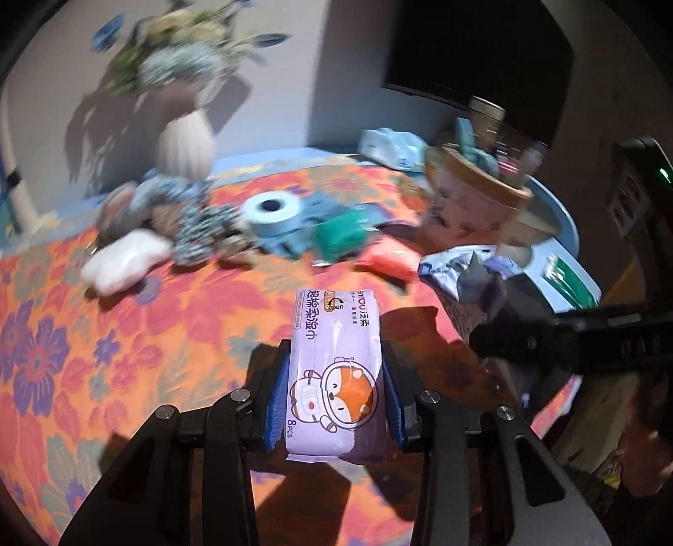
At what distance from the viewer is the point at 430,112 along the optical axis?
1.776 feet

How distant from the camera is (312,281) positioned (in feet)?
0.757

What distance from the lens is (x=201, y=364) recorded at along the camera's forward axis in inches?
6.37

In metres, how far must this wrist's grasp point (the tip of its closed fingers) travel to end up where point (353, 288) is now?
0.105

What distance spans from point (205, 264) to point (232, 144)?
1.041 feet

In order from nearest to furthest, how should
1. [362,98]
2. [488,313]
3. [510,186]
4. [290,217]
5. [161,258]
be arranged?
[488,313] → [510,186] → [161,258] → [290,217] → [362,98]

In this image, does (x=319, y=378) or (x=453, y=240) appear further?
(x=453, y=240)

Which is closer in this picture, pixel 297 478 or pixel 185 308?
pixel 297 478

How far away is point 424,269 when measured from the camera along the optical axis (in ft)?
0.464

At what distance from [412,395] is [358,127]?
57.4 centimetres

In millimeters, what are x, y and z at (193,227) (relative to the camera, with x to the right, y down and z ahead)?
(-129, -48, 210)

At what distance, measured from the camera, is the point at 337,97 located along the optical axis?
0.433 metres

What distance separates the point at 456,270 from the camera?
0.136 meters

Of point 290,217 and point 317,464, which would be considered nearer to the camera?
point 317,464

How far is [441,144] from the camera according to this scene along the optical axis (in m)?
0.598

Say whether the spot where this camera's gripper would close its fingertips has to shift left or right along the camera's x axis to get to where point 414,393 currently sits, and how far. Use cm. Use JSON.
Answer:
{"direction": "right", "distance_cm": 2.8}

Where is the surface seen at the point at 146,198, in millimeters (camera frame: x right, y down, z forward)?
(-189, -83, 202)

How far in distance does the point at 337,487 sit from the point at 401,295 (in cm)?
16.9

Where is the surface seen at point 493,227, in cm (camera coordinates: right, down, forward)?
(14.2, -4.7, 19.5)

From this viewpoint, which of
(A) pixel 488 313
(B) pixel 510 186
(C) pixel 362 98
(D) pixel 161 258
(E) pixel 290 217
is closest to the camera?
(A) pixel 488 313

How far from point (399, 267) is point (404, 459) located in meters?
0.159

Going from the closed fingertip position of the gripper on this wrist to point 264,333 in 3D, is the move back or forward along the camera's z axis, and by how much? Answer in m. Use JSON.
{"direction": "forward", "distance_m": 0.059}

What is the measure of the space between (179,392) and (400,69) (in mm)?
542

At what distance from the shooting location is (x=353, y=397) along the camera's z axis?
0.300ft

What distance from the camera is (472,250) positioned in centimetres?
13.9

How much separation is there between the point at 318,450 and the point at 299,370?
33mm

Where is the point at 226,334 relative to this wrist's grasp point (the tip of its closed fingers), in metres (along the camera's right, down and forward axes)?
(-0.082, 0.006, 0.052)
